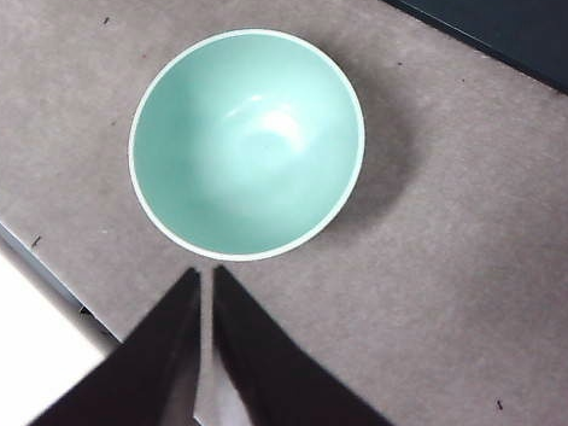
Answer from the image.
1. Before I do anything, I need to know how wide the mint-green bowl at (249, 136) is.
119 millimetres
